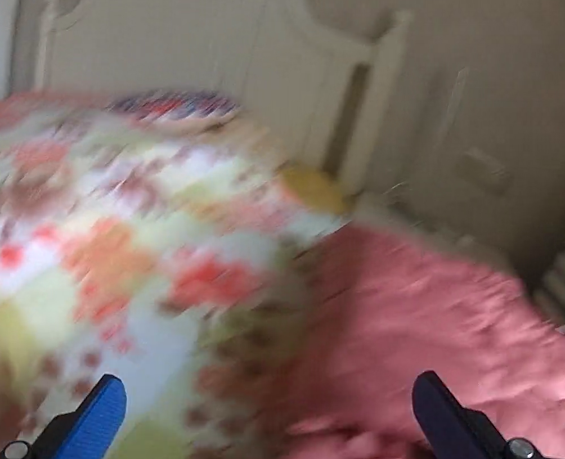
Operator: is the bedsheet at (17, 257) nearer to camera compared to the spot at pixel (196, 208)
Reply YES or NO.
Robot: YES
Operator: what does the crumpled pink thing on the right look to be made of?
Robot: soft fabric
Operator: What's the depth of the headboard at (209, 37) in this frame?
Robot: about 0.970 m
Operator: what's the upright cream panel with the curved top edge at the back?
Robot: a headboard
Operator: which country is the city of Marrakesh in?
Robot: Marrakesh is in Morocco.
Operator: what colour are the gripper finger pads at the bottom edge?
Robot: blue and black
